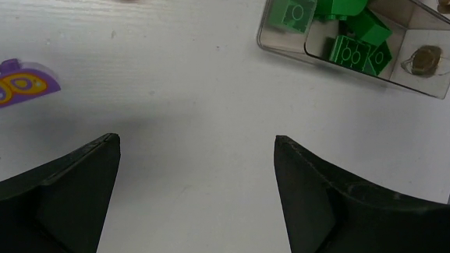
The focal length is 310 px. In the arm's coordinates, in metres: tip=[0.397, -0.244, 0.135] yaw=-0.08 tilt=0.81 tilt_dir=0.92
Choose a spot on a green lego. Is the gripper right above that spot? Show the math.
Green lego: pixel (292, 7)
Going straight down, the gripper lands at: (130, 99)
Error right in the image ≈ 0.124 m
Error up in the image ≈ 0.074 m
Image right, in the arm's axes = (cos(yaw), sin(yaw)) = (cos(-0.08), sin(-0.08)) = (0.997, -0.080)
Image up, in the arm's axes = (-sin(yaw), cos(yaw)) = (0.080, 0.997)
Move = error right · image right + error up · image up = 0.124 · (0.997, -0.080) + 0.074 · (0.080, 0.997) = (0.130, 0.064) m
Target = tip + move = (0.397, -0.244) + (0.130, 0.064) = (0.527, -0.180) m
Distance to move = √(0.130² + 0.064²) = 0.145 m
Lined up (within 0.02 m)? 0.145 ≥ 0.02, so no
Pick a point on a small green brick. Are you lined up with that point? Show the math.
Small green brick: pixel (349, 53)
Going straight down, the gripper lands at: (130, 99)
Error right in the image ≈ 0.220 m
Error up in the image ≈ 0.035 m
Image right, in the arm's axes = (cos(yaw), sin(yaw)) = (cos(-0.08), sin(-0.08)) = (0.997, -0.080)
Image up, in the arm's axes = (-sin(yaw), cos(yaw)) = (0.080, 0.997)
Move = error right · image right + error up · image up = 0.220 · (0.997, -0.080) + 0.035 · (0.080, 0.997) = (0.222, 0.017) m
Target = tip + move = (0.397, -0.244) + (0.222, 0.017) = (0.619, -0.227) m
Distance to move = √(0.222² + 0.017²) = 0.223 m
Lined up (within 0.02 m)? 0.223 ≥ 0.02, so no
